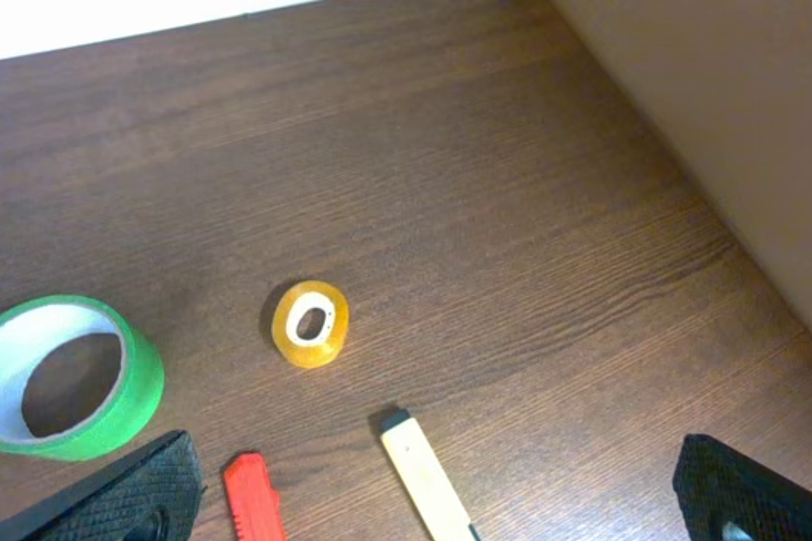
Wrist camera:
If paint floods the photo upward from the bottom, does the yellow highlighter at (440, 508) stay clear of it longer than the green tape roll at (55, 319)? no
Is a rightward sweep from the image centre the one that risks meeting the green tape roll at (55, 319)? no
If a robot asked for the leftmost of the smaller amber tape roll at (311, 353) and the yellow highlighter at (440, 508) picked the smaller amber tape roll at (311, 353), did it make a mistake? no
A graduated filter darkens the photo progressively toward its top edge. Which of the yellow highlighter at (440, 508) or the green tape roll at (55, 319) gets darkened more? the green tape roll
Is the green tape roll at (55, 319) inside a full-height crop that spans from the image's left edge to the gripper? yes
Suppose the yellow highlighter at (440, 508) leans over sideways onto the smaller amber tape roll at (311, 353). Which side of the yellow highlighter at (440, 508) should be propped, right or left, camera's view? left
